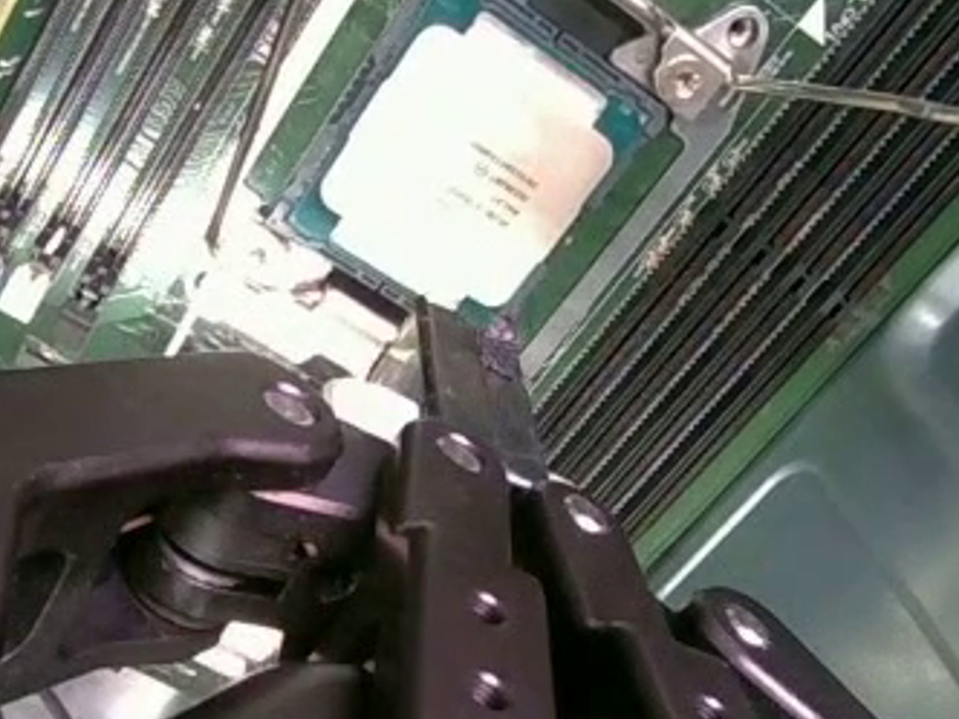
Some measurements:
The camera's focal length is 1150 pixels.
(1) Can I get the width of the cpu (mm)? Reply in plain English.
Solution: About 48 mm.
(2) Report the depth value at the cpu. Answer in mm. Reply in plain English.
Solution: 207 mm or so.
